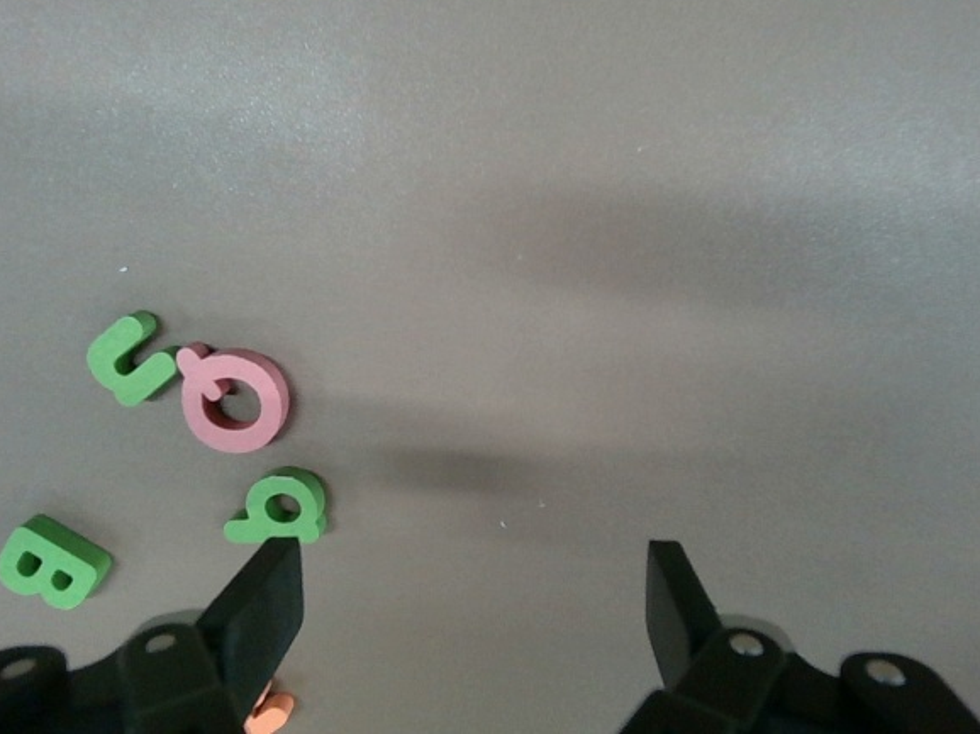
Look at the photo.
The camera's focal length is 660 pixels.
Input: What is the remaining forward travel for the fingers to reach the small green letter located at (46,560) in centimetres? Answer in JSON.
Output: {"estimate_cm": 5.4}
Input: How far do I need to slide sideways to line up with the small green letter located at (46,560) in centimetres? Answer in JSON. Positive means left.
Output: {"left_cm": 14.7}
